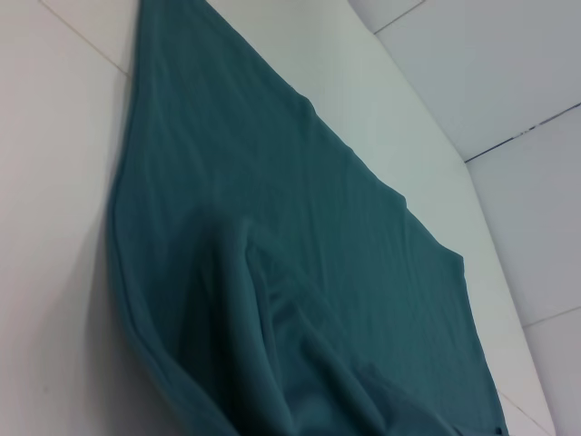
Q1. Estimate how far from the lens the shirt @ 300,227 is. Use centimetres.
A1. 40.6

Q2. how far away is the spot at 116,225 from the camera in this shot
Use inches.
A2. 9.8

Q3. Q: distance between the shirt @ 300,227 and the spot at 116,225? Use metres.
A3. 0.179

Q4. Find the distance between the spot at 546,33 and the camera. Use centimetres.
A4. 94.3

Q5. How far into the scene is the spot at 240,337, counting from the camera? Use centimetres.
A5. 27.8

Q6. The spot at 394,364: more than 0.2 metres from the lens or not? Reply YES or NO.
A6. YES

